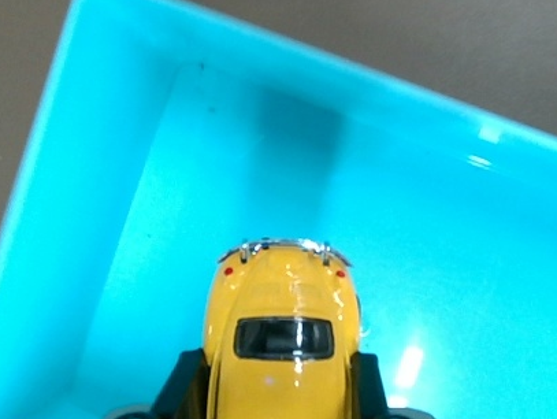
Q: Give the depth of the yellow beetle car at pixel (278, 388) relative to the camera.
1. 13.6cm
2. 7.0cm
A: 1. 13.6cm
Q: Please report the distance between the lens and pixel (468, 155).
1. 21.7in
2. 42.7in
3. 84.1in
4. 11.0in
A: 4. 11.0in
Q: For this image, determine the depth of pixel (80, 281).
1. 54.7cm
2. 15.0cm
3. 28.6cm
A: 3. 28.6cm
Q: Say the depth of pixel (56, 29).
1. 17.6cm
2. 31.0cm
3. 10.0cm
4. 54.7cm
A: 2. 31.0cm
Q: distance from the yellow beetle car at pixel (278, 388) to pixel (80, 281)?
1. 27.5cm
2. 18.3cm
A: 2. 18.3cm
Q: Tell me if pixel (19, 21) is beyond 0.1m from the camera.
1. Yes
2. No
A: 1. Yes
